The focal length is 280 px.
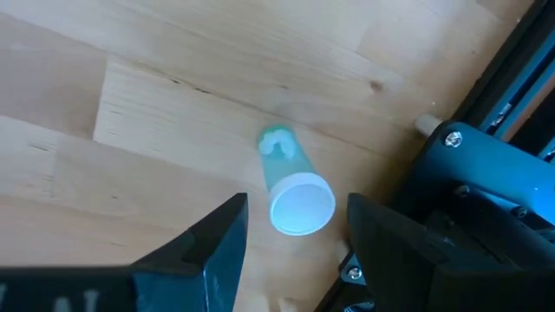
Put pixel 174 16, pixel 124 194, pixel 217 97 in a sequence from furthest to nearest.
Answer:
1. pixel 124 194
2. pixel 217 97
3. pixel 174 16

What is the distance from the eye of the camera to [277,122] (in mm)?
156

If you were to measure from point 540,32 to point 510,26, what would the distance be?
0.01 m

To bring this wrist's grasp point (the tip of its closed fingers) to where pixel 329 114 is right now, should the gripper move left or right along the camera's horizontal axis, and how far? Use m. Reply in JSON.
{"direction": "right", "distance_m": 0.019}

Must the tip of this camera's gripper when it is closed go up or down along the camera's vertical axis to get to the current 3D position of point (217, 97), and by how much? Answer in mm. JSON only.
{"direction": "up", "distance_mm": 47}

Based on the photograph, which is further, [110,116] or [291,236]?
[291,236]

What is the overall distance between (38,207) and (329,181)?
0.18 metres

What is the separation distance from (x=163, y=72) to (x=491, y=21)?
0.17m

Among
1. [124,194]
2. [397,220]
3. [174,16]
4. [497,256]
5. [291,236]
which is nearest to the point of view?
[497,256]

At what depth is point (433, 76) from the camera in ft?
0.51

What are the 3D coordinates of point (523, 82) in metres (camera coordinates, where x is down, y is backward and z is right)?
(-0.037, -0.145, 0.130)

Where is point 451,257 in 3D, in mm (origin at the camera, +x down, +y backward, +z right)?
(22, -58, 37)

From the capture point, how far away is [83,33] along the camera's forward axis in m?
0.12

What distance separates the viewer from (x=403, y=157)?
7.06 inches

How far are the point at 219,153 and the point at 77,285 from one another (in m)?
0.13

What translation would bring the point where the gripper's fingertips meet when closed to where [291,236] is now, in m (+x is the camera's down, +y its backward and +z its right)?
(0.041, -0.091, 0.001)

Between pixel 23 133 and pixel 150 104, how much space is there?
0.07 m

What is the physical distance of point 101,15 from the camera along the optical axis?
0.12m

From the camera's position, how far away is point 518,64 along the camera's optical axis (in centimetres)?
14.5

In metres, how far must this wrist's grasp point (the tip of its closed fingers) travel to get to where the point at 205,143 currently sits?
0.07

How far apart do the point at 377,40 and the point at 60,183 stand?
19.1cm

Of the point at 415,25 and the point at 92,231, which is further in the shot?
the point at 92,231

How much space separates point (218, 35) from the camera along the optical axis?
131mm

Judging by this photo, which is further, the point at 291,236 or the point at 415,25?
the point at 291,236

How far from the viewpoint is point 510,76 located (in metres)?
0.15

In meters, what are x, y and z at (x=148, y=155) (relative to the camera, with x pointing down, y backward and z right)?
(0.002, -0.156, -0.072)

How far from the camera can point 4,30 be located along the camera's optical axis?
119 mm
